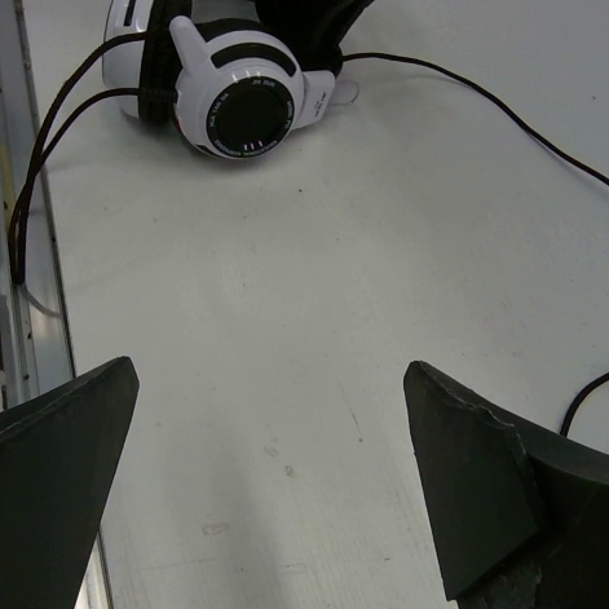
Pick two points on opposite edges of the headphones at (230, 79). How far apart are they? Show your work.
Actual size ≈ 18.0 cm
Edges: (104, 79), (335, 79)
Size in pixels = 335 − 104 = 231 px
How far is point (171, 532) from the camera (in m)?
0.269
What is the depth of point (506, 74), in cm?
51.7
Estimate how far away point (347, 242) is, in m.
0.382
